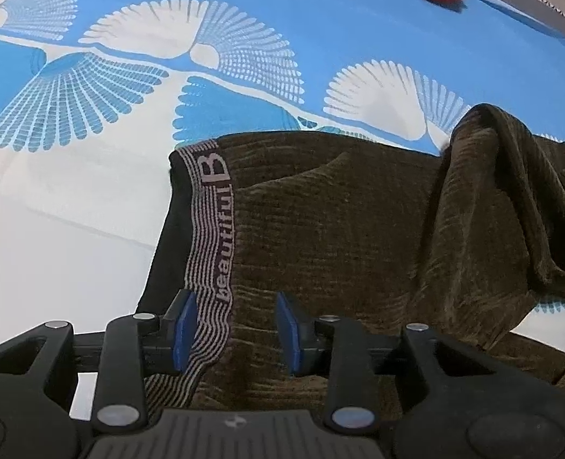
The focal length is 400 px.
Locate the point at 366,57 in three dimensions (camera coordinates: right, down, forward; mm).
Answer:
(115, -224, 489)

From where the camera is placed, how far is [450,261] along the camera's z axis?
1.075ft

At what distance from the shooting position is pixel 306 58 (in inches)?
17.95

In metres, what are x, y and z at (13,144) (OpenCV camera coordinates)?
(-0.251, -0.077, 0.309)

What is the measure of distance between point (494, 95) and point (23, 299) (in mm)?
655

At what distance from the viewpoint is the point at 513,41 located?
0.68 m

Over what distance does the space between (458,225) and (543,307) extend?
0.16 m

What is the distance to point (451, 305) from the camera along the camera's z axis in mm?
311

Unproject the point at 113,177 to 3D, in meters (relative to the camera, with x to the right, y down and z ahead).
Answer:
(-0.144, -0.044, 0.322)

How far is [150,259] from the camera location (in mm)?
298

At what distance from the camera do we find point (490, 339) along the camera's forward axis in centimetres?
30.9

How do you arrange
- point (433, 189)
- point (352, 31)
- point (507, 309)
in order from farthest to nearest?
point (352, 31) > point (433, 189) > point (507, 309)

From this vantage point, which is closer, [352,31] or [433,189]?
[433,189]

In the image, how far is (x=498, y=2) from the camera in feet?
2.49

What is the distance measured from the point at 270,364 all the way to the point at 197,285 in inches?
3.00

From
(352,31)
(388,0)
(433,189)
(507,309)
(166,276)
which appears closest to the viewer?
(166,276)

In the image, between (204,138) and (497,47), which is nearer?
(204,138)

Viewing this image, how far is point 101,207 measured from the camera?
306 millimetres

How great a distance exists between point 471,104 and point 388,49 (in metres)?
0.14

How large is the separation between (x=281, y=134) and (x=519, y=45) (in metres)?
0.67

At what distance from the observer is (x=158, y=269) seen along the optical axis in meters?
0.29

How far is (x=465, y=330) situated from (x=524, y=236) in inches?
6.08

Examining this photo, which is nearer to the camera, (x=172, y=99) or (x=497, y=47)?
(x=172, y=99)
